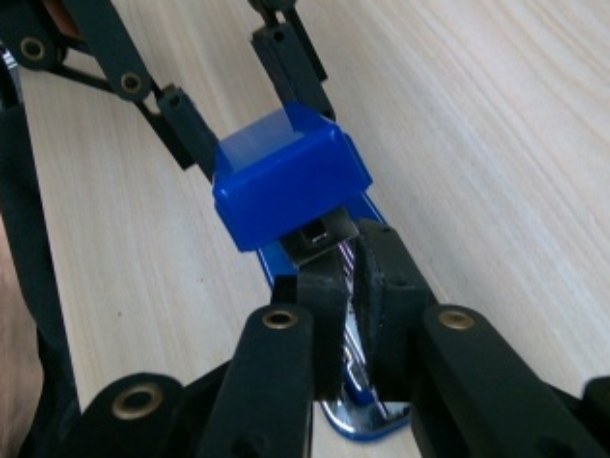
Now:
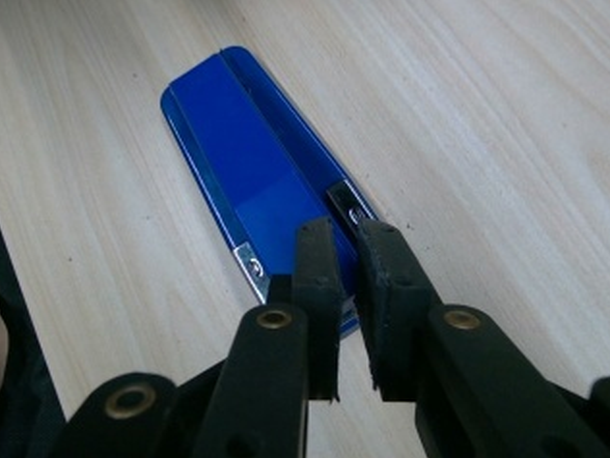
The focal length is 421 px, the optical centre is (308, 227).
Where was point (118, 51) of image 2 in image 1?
hidden
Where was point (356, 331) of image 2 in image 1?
[409, 426]
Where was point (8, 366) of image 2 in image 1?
[39, 410]
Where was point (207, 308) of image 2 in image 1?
hidden
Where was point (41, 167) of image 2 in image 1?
[102, 216]
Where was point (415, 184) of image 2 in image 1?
[481, 274]
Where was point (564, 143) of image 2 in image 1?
out of view
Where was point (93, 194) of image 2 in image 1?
[149, 248]
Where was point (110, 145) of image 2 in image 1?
[171, 202]
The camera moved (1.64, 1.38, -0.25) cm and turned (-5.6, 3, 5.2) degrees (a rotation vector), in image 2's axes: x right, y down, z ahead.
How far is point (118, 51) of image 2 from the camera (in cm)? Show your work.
Match in image 1: hidden, so can't triangulate
Depth by eye: about 21.3 cm
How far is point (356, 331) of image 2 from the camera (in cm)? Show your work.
Match in image 1: (409, 426)
Lens distortion: small
Corrected for the turn = (409, 426) rotated by (5.6, -3, -5.2) degrees = (397, 367)
Disparity in x = 397 - 356 = 41 px
Pixels from centre = 397 - 308 = 89 px
Depth = (focal length * move right - pixels from centre * move ahead) / disparity = (421 * 1.64 - 89 * (-0.25)) / 41 = (690.44 - (-22.25)) / 41 = 712.69 / 41 = 17.4 cm
